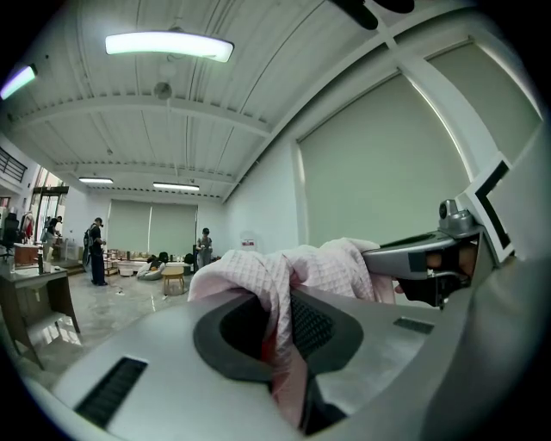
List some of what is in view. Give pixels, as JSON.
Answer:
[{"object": "cloth", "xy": [284, 276]}]

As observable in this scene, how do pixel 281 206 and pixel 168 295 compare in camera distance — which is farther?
pixel 168 295

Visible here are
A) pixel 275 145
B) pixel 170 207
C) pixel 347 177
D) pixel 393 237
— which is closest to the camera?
pixel 393 237

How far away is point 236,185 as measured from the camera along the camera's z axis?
3.849 metres

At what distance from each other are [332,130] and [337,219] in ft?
3.417

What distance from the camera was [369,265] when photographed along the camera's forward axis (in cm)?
12.0

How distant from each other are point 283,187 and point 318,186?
1.630 ft

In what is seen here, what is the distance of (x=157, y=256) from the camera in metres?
3.476

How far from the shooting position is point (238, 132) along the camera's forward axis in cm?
192.7

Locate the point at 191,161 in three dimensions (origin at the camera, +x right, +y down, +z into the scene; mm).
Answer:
(-1899, -1361, 2526)

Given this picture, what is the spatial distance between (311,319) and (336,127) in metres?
1.759

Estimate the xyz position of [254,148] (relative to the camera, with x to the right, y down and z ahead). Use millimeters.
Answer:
(-405, -1438, 2369)

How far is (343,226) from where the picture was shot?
1169 millimetres

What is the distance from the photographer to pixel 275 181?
77.62 inches

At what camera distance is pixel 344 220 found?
1164mm

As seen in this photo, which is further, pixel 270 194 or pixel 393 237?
pixel 270 194

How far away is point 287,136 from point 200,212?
3704 millimetres

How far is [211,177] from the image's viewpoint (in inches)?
124.05
